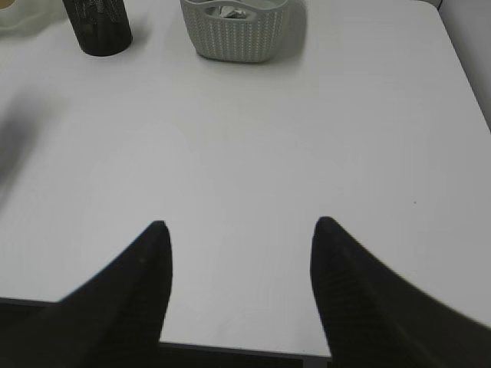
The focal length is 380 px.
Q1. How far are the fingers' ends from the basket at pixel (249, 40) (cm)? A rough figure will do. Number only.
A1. 42

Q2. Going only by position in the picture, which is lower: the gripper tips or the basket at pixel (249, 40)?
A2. the gripper tips

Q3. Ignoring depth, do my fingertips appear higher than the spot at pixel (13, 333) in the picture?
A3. yes

